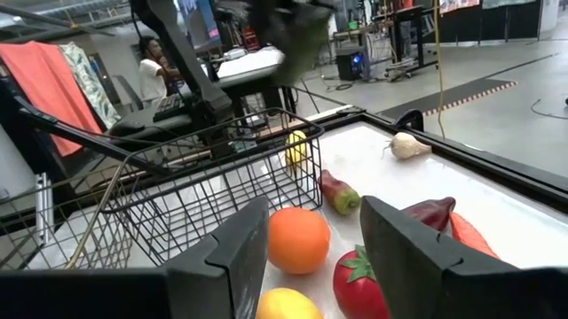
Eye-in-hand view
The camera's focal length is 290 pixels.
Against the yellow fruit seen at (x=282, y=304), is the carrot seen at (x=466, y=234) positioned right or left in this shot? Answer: right
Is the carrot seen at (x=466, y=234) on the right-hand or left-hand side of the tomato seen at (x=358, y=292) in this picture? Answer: right
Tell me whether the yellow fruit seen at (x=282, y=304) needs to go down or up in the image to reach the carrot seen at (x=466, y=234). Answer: up
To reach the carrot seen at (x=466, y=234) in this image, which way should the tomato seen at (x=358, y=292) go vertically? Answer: up
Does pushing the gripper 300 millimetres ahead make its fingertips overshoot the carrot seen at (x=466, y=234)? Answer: Yes
